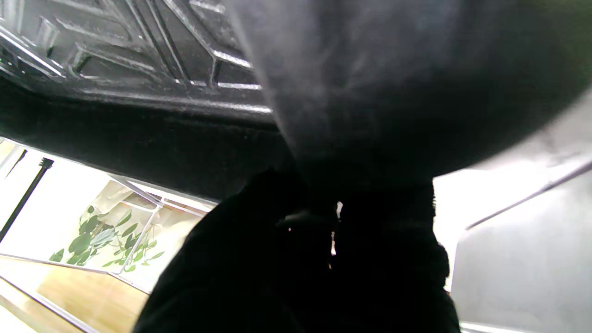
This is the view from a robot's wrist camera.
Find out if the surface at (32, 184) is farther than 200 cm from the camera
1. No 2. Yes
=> 1
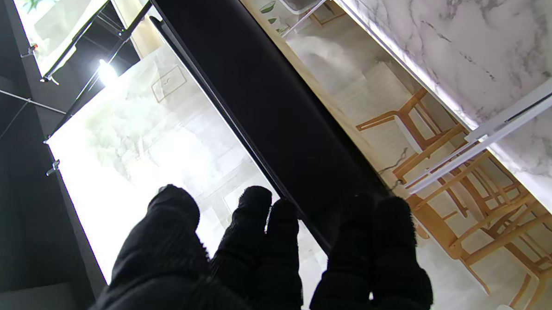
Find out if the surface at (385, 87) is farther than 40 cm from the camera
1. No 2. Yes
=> 2
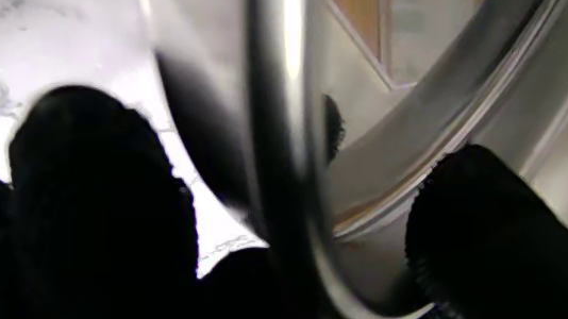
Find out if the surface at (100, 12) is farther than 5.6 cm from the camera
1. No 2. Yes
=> 2
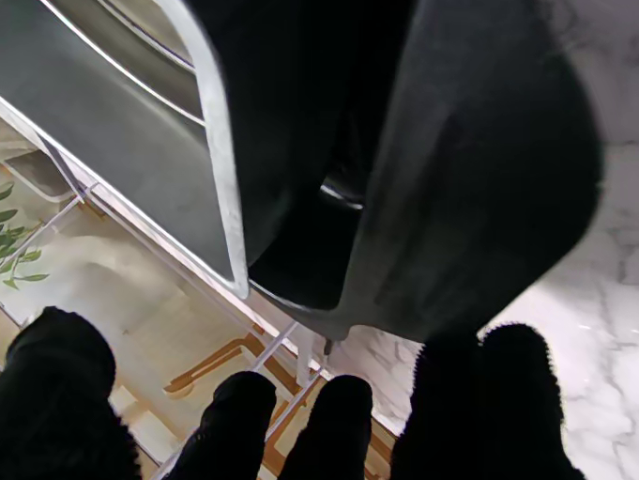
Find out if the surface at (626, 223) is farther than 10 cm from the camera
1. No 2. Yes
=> 2
